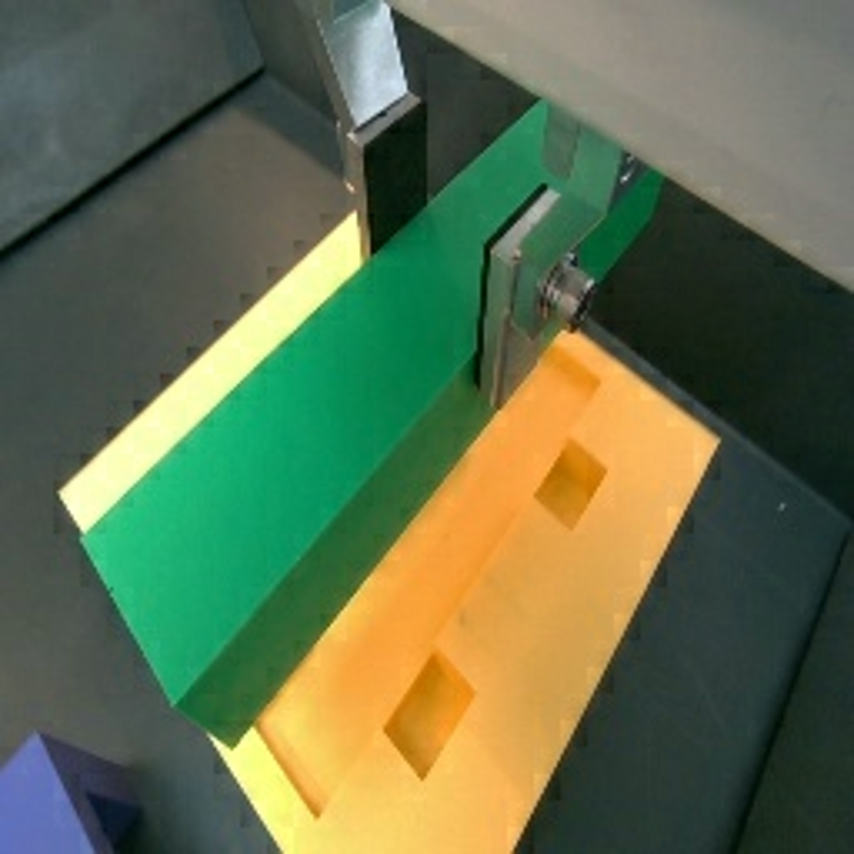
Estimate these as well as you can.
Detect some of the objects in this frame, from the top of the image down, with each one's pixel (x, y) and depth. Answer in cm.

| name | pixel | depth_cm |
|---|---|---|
| yellow board with slots | [295, 298] | 30.1 |
| yellow board with slots | [438, 708] | 23.0 |
| blue block | [55, 795] | 18.3 |

